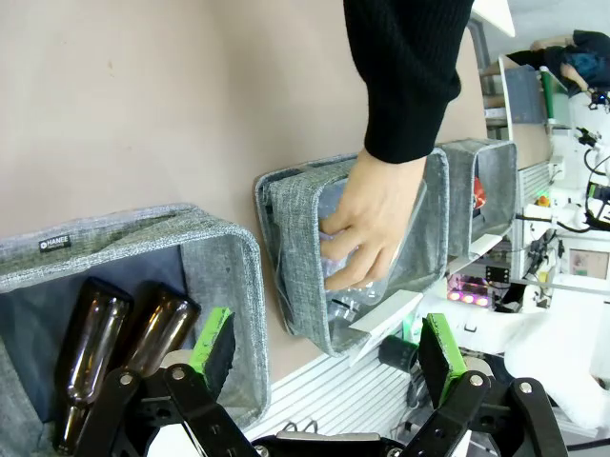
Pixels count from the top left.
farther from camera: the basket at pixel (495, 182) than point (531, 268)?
no

